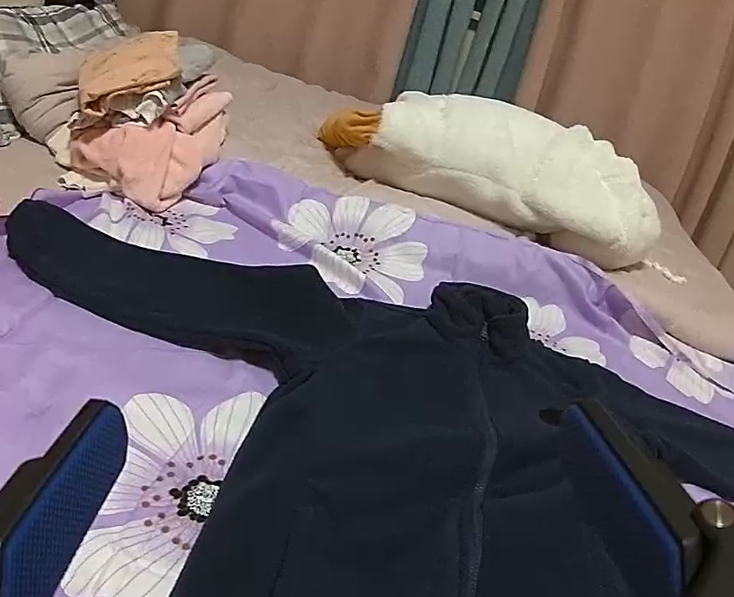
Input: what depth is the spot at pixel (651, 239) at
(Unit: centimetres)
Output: 77.4 centimetres
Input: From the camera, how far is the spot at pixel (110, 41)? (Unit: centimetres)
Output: 104.3 centimetres
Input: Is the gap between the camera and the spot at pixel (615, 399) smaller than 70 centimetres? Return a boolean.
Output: true
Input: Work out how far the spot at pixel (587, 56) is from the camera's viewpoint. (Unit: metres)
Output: 1.224 metres
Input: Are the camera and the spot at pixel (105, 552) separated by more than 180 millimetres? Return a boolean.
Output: true
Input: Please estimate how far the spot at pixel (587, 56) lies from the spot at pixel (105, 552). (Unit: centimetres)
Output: 148.7 centimetres
